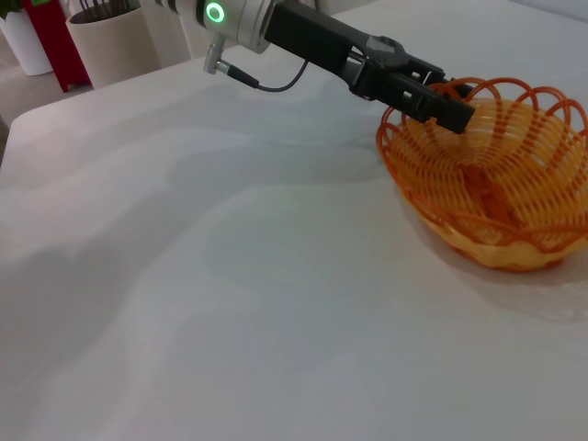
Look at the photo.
I'm trying to tell which is farther from the camera, the spot at [479, 46] or the spot at [548, 165].
=> The spot at [479, 46]
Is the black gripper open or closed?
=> I can't tell for certain, because its fingertips are partly hidden at the basket's rim.
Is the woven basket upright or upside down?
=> It is upright, with its opening facing up.
Estimate how far from the lens the spot at [344, 175] is. Roughly is fine.
=> 17 inches
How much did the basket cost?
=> The photo doesn't show its price, so I can't tell.
which is nearer, the spot @ [106, 41] or the basket @ [501, 197]
=> The basket
Camera-to-spot at [487, 118] range? Roughly is fine.
=> 16 inches
